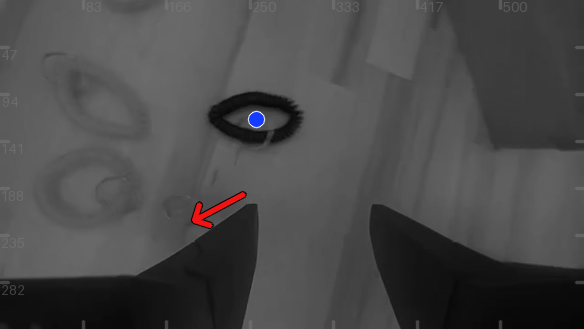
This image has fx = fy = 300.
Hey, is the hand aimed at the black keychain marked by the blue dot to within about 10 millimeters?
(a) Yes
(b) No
b

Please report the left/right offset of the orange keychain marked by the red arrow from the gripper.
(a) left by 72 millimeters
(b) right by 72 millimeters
a

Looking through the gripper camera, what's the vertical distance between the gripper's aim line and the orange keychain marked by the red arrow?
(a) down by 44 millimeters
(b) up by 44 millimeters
a

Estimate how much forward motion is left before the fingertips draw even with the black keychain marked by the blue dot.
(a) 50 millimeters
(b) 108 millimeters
b

